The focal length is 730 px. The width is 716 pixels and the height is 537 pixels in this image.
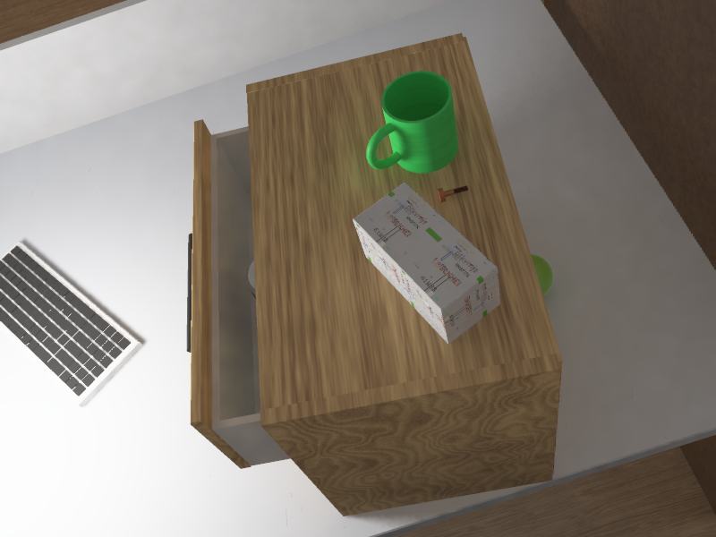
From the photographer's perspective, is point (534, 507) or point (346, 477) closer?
point (346, 477)

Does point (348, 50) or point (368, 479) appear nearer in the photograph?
point (368, 479)

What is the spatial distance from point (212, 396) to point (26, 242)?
2.516ft

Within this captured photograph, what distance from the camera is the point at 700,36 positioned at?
37.99 inches

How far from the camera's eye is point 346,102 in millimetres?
863

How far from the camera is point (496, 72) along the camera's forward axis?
4.327 feet

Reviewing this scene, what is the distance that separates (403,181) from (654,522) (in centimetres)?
112.6

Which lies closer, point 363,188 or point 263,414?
point 263,414

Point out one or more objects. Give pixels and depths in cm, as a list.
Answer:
- bolt (450, 192): 75.1 cm
- keyboard (59, 326): 119.5 cm
- mug (419, 137): 73.5 cm
- box (429, 261): 64.4 cm

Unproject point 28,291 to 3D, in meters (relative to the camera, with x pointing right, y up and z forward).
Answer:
(-0.564, -0.039, 1.247)

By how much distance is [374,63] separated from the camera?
0.89m

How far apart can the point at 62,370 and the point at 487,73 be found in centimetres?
88.6

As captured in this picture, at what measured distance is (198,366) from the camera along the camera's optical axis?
0.73m

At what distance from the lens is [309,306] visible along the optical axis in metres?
0.72

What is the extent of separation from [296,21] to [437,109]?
2.314 feet

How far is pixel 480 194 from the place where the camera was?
754 millimetres

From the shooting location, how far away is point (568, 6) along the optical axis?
139.8cm

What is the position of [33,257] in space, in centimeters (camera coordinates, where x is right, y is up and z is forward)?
(-57.4, 2.0, 129.0)
